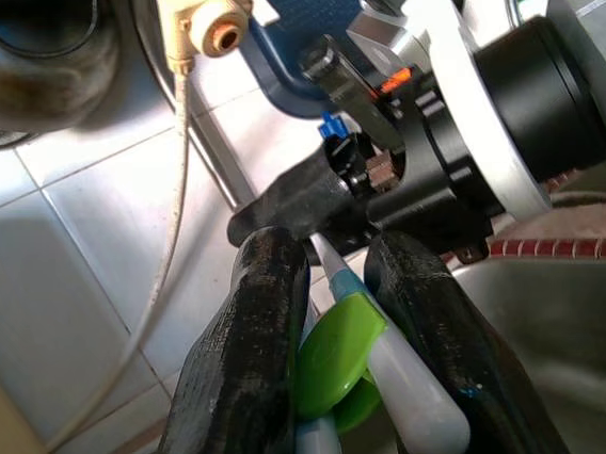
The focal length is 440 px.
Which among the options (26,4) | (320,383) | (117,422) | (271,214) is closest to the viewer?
(320,383)

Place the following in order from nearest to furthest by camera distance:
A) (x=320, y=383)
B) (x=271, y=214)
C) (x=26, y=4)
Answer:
(x=320, y=383), (x=271, y=214), (x=26, y=4)

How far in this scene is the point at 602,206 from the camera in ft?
1.33

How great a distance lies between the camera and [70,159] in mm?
460

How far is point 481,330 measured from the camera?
0.214 ft

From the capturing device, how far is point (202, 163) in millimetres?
477

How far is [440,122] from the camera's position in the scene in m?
0.12

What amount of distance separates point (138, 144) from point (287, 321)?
46.5 centimetres

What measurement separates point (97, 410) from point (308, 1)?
499mm

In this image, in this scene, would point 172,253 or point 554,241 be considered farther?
point 172,253

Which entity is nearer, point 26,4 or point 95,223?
point 26,4

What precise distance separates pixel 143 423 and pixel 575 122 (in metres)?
0.48

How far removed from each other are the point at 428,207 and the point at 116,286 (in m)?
0.41

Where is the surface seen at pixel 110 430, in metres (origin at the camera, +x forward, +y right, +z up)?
(0.447, -0.201, -0.212)

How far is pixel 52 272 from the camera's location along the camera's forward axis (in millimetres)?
444

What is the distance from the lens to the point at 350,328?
0.07m

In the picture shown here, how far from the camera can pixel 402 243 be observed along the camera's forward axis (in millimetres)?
87

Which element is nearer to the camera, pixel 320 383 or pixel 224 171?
pixel 320 383

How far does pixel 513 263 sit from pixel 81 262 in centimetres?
44.3

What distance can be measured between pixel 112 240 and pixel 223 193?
12.9 centimetres

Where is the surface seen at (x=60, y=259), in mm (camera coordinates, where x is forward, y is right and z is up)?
(447, -253, -34)

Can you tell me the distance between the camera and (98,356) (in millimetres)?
448

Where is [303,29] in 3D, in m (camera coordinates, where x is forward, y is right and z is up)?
(0.486, 0.000, 0.224)
